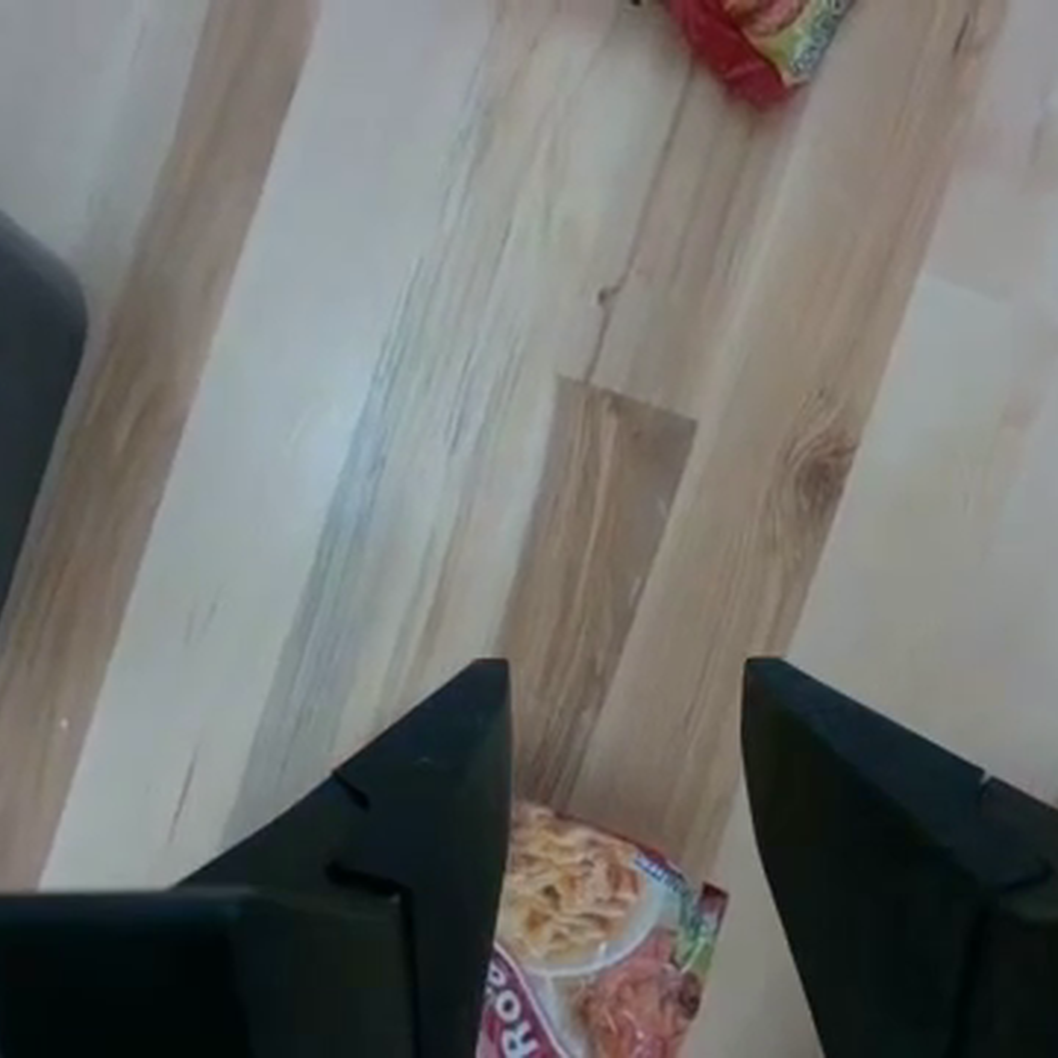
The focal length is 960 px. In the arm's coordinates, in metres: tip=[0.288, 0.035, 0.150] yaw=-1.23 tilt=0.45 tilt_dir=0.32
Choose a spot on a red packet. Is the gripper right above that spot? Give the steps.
Red packet: at (586, 947)
Where the gripper would land: (570, 667)
Gap right in the picture ≈ 0.003 m
Gap up in the picture ≈ -0.065 m
Picture right, in the arm's axes = (cos(yaw), sin(yaw)) = (cos(-1.23), sin(-1.23)) = (0.334, -0.942)
Picture up, in the arm's axes = (-sin(yaw), cos(yaw)) = (0.942, 0.334)
Move = gap right × picture right + gap up × picture up = 0.003 × (0.334, -0.942) + (-0.065) × (0.942, 0.334) = (-0.060, -0.025) m
Goal = tip + move = (0.288, 0.035) + (-0.060, -0.025) = (0.228, 0.010) m
Length of the move = √((-0.060)² + (-0.025)²) = 0.065 m
Lined up (within 0.02 m)? 0.065 ≥ 0.02, so no
